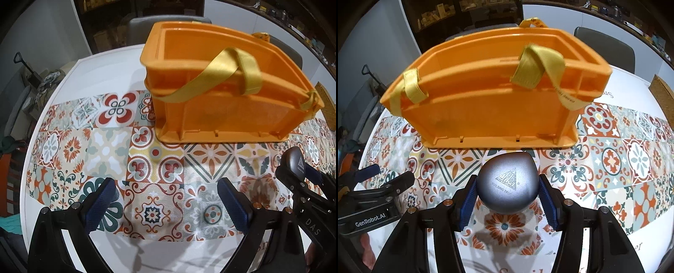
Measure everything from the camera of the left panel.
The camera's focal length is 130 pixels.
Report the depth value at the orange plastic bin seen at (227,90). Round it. around 4 inches
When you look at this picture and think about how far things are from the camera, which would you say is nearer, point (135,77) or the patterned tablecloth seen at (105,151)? the patterned tablecloth seen at (105,151)
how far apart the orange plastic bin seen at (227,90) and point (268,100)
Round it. around 2 inches
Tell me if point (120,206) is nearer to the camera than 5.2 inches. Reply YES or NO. NO
